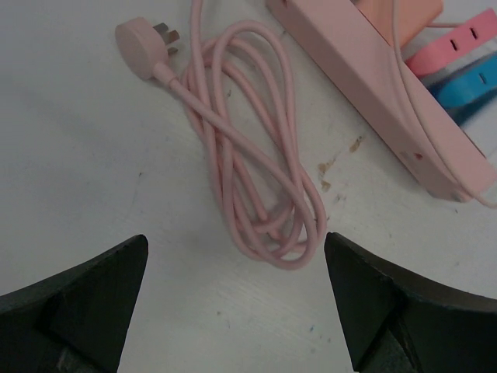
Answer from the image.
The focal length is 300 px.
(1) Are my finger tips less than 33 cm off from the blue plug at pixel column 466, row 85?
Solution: yes
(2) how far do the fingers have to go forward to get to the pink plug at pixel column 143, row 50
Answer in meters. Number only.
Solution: 0.117
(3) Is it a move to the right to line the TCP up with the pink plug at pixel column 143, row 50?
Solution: no
